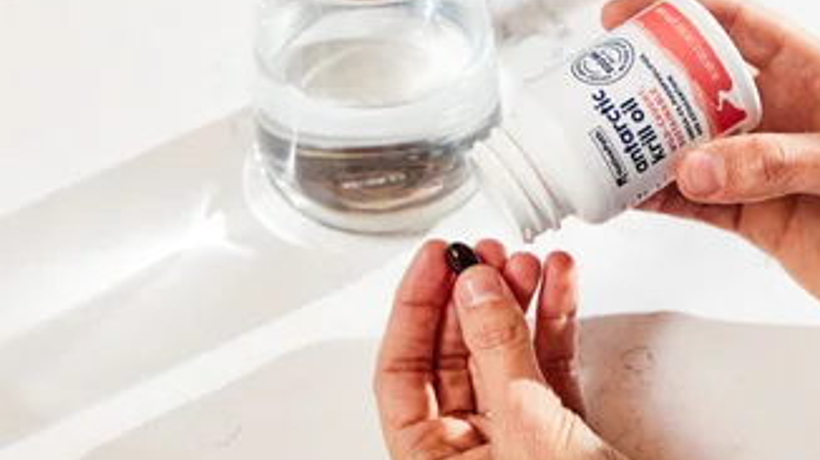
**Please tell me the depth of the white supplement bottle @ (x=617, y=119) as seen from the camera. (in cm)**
78.8

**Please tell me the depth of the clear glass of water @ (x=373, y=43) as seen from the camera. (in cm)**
85.8

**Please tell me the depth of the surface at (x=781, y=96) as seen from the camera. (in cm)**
90.1

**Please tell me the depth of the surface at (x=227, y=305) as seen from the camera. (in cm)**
86.5

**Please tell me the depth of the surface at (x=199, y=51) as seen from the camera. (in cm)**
93.5

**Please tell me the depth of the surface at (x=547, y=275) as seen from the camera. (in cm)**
84.7

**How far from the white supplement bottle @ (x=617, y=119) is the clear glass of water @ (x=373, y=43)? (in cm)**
11.0

